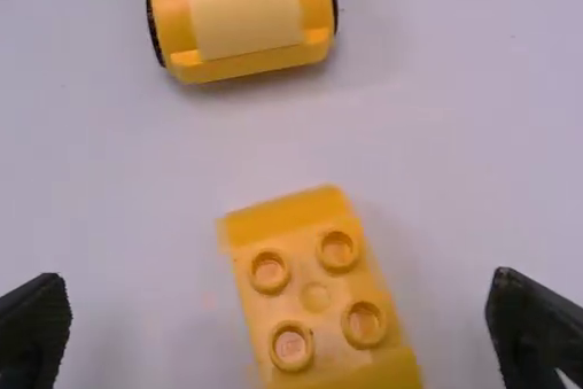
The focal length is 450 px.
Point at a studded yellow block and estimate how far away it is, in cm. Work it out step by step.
Pixel: (326, 335)
Opposite edges: (249, 329), (385, 289)
Size in the image = sqrt((385 - 249)^2 + (329 - 289)^2) = 142 px
Physical size ≈ 3.0 cm
Distance from the camera = focal length * physical size / size in the image = 450 * 3.0 / 142 = 9.5 cm
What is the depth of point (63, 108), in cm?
15.7
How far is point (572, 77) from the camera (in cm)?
15.4
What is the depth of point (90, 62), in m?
0.168
